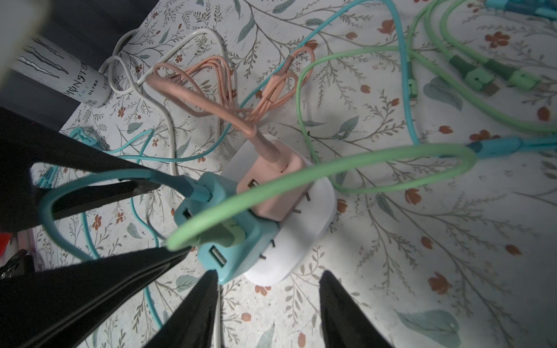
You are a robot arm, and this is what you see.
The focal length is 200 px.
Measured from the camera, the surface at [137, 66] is 334 millimeters away.
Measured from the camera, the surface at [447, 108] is 154 millimeters away.
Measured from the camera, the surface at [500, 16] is 156 millimeters away.
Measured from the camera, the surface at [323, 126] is 188 millimeters away.
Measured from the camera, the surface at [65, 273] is 67 millimeters away.
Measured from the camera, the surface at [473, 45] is 158 millimeters away.
